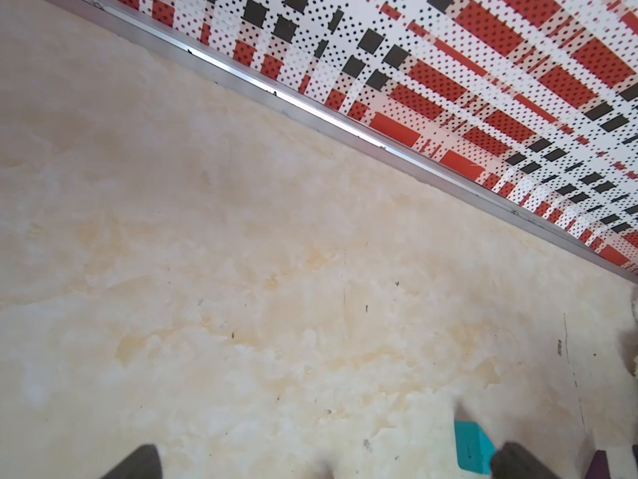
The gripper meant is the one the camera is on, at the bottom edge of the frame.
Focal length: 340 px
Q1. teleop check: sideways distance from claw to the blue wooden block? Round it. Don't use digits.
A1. fourteen centimetres to the right

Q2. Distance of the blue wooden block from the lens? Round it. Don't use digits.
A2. thirty-two centimetres

